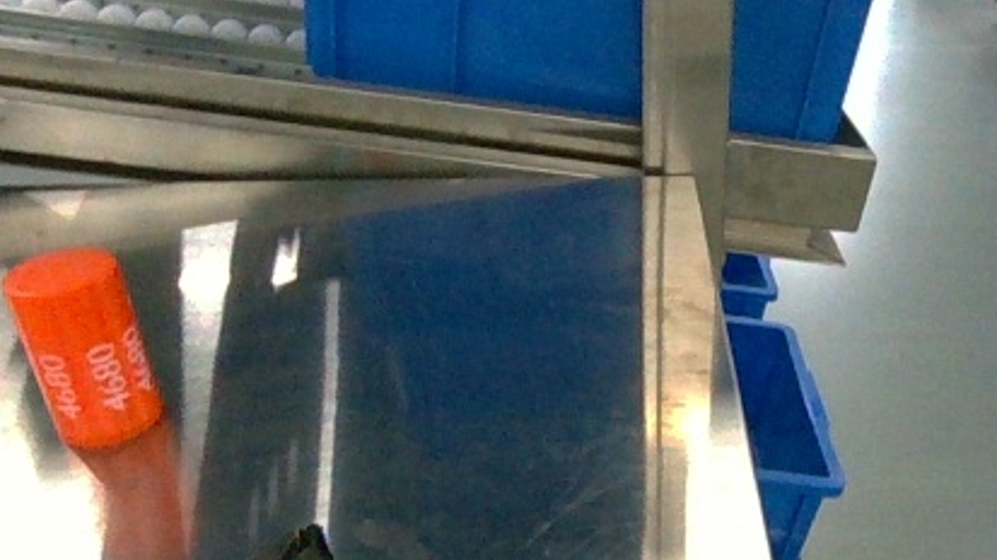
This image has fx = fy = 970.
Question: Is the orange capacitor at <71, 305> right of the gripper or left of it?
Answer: Left

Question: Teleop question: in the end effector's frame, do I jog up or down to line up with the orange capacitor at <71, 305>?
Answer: Down

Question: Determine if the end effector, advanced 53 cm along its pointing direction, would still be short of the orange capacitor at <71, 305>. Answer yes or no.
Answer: No

